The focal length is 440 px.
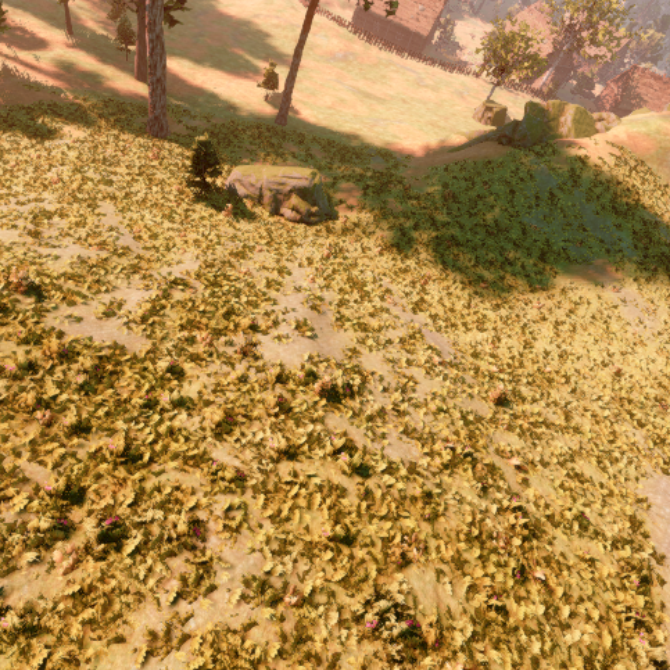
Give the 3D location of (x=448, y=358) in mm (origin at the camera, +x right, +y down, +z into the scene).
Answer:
(4268, 827, 17238)

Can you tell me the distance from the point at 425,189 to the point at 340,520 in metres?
25.9

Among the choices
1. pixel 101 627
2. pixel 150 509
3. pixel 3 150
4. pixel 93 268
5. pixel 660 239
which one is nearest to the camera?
pixel 101 627

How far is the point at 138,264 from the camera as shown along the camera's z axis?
1627 cm

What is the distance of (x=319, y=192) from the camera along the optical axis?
25.4 meters

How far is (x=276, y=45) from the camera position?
52614 mm

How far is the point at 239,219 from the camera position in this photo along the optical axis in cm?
2315

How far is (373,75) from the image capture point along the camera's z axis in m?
56.1

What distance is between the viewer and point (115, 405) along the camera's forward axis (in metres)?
10.1

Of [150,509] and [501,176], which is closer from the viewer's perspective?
[150,509]

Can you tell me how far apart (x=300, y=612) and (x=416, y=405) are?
7280mm

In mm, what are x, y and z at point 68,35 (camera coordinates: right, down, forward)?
(-24532, -27603, 37613)

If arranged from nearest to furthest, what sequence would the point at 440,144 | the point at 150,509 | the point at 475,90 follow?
the point at 150,509 < the point at 440,144 < the point at 475,90

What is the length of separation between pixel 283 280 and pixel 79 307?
808 cm

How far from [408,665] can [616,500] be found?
374 inches

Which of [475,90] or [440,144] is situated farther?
[475,90]

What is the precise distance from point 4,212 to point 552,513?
72.3ft

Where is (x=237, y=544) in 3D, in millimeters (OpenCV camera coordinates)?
(-1786, 3763, 8257)

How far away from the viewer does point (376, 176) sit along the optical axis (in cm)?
3149

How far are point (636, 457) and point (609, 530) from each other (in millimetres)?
4562

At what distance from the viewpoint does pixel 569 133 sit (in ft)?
105

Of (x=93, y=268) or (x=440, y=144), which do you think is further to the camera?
(x=440, y=144)

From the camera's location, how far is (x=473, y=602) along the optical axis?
9.03 metres
